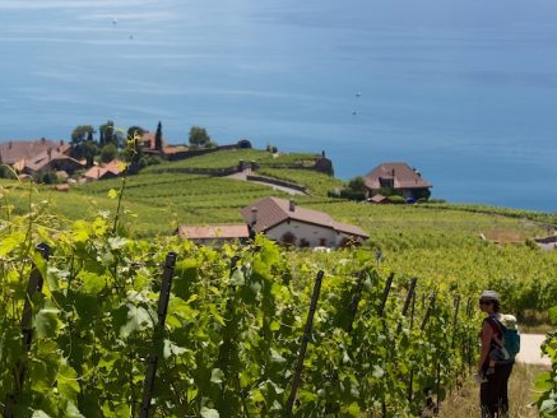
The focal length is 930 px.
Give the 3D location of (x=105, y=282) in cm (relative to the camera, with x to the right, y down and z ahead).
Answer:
(-78, 33, 417)

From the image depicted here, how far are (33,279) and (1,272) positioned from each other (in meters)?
0.31

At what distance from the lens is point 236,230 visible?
5388 centimetres

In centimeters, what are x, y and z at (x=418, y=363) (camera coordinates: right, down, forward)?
(145, 161, 1001)

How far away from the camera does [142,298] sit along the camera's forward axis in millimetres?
4323

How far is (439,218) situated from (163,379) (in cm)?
6148

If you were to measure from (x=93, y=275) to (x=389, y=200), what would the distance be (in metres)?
72.5

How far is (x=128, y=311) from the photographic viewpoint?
4009 mm

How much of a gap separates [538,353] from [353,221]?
149 ft

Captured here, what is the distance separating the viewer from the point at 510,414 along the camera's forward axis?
34.2 feet

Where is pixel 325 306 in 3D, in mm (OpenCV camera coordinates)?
(375, 790, 7706)

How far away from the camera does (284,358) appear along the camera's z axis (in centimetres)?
594

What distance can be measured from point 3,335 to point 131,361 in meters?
1.60

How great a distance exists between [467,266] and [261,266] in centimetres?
3016

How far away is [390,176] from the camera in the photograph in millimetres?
80212

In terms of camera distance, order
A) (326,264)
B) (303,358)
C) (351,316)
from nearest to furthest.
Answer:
(303,358), (351,316), (326,264)

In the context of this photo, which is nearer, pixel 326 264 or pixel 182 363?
pixel 182 363

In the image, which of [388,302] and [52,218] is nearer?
[52,218]

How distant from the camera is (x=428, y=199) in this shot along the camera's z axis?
78.8 metres

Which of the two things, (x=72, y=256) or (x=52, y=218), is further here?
(x=72, y=256)

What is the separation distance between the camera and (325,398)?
23.1 feet

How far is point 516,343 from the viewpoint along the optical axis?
10016 millimetres

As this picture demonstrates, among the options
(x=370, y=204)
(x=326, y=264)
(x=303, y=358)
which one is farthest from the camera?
(x=370, y=204)
